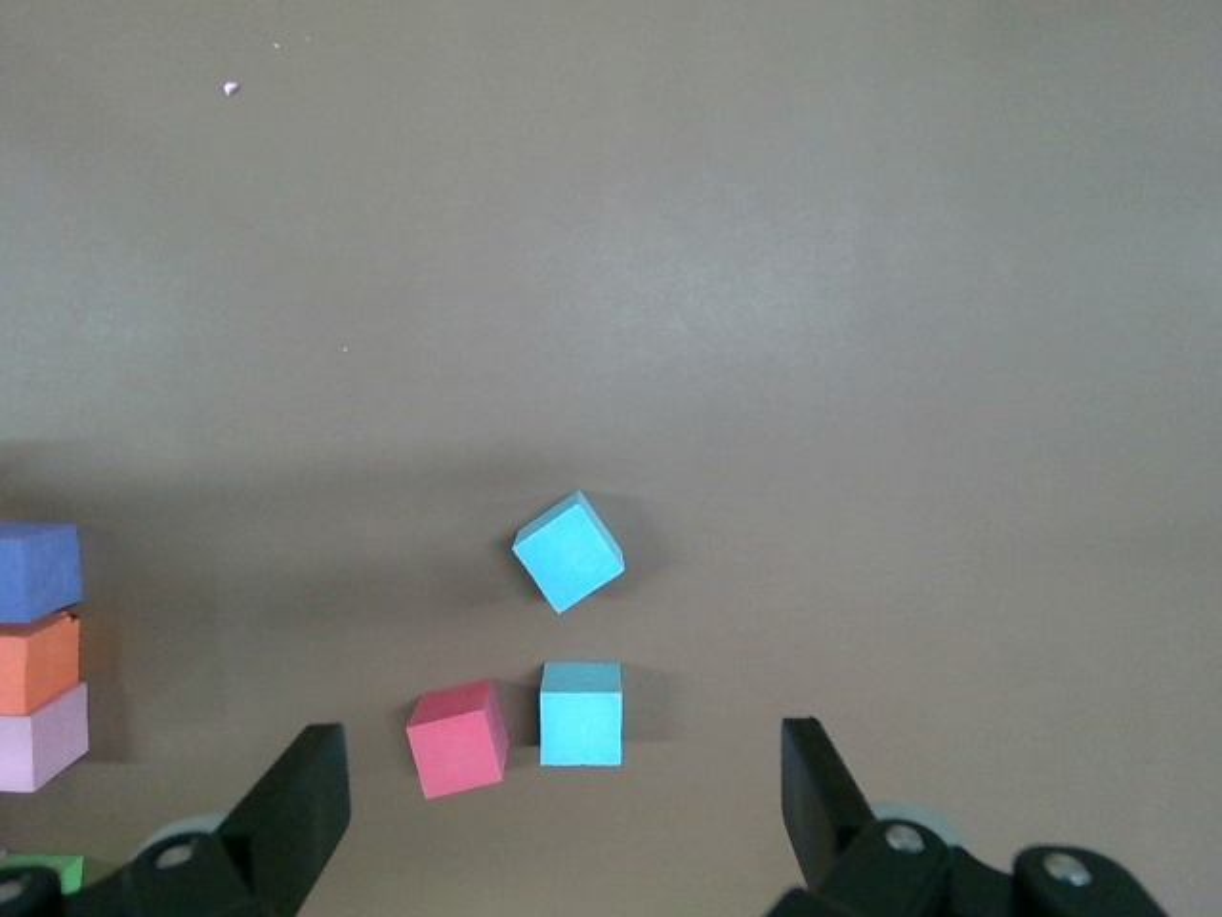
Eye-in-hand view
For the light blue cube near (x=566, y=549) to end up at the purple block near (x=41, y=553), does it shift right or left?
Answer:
Left.
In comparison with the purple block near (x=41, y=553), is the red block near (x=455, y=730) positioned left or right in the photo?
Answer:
Right.
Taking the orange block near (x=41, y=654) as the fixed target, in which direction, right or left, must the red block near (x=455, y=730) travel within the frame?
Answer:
Left.
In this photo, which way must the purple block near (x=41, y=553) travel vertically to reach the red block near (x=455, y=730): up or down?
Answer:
Down.
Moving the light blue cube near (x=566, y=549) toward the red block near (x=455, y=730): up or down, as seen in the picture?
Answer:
Down.
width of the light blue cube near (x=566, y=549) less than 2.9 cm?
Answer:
No.
